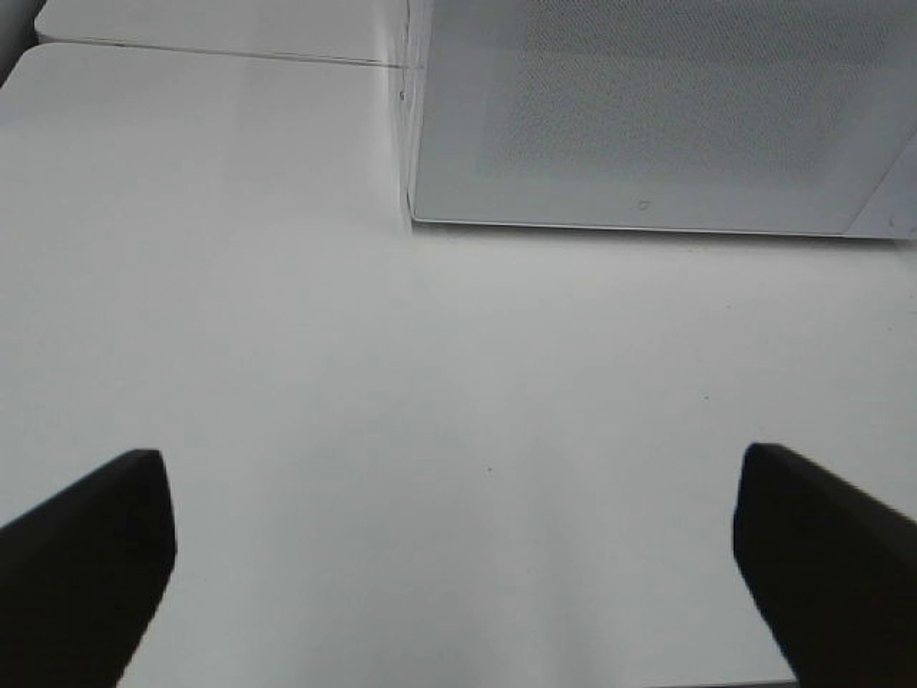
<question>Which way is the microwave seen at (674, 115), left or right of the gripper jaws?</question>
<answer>right</answer>
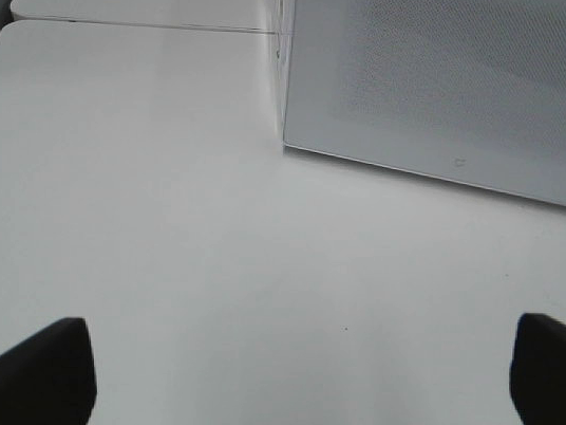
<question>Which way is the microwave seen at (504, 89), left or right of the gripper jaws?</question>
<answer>right</answer>
